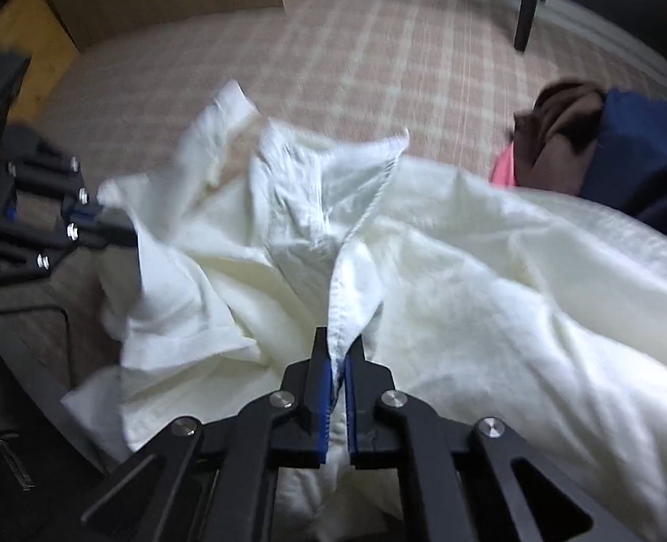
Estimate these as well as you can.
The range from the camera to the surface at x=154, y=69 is 334 millimeters.
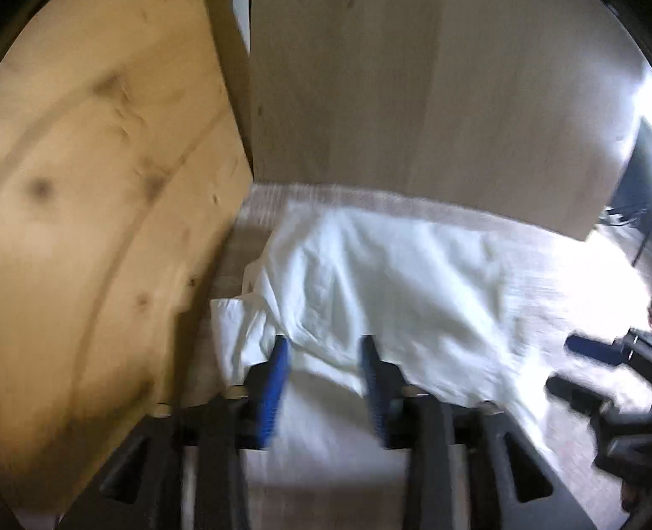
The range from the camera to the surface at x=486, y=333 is 197 millimeters.
